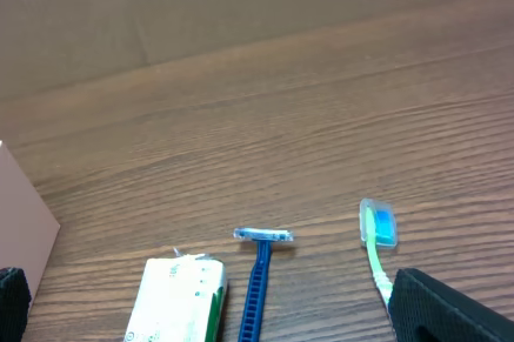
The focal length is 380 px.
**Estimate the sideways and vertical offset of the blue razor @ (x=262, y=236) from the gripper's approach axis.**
Move the gripper 43 mm to the right and 105 mm down.

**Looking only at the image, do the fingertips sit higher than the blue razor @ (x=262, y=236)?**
No.

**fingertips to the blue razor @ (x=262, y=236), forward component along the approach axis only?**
Around 161 mm forward.

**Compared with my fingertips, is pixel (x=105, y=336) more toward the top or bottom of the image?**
Pixel (x=105, y=336) is nearer the bottom of the image than the fingertips.

